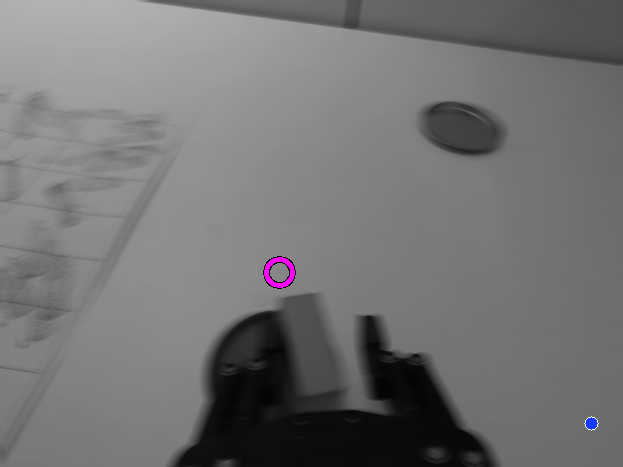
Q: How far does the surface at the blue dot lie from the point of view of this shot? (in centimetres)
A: about 18.9 centimetres
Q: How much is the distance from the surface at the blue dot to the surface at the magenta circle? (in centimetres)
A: about 18.0 centimetres
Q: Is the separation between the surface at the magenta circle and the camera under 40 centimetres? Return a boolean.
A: true
